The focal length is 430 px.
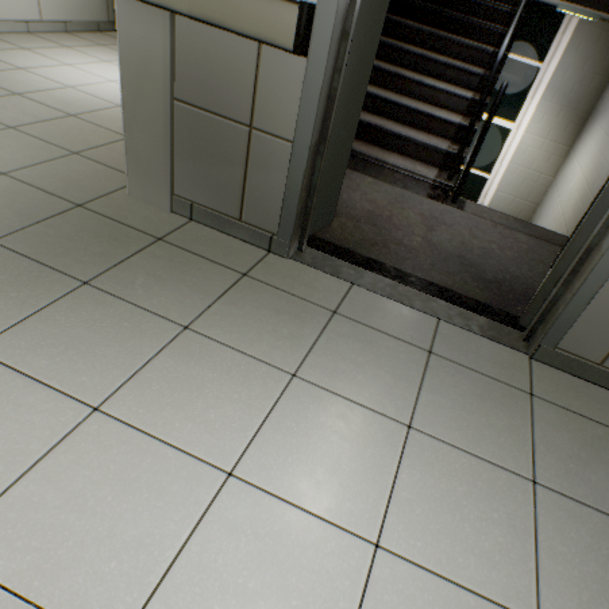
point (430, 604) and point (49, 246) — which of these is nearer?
point (430, 604)

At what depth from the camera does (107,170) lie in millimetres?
2840

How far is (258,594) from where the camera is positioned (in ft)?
3.61

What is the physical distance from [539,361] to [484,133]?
2.01 metres

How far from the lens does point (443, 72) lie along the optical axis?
4210mm

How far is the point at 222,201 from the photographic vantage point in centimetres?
244

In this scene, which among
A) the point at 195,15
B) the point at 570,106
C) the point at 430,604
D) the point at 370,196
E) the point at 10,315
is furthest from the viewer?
the point at 570,106

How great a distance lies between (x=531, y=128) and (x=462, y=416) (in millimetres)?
6842

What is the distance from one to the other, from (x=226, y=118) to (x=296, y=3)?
2.00 ft

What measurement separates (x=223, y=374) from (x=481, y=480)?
40.9 inches

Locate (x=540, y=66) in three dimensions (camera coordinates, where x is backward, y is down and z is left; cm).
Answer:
(-663, -364, -365)

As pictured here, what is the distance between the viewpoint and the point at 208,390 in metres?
1.60

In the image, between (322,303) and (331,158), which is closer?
(322,303)

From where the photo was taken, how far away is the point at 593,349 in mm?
2009

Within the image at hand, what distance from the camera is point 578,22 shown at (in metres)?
6.08

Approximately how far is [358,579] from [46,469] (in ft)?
3.11

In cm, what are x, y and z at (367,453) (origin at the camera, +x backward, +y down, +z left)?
(-151, 54, -23)

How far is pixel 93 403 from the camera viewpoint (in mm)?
1477

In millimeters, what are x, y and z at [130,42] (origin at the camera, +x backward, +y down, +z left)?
(-2157, -1222, 808)

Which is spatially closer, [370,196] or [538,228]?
[370,196]

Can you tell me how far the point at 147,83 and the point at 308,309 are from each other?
1357 mm

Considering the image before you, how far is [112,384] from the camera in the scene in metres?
1.55

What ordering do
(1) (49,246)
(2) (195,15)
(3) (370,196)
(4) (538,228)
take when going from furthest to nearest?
(4) (538,228) > (3) (370,196) > (1) (49,246) > (2) (195,15)
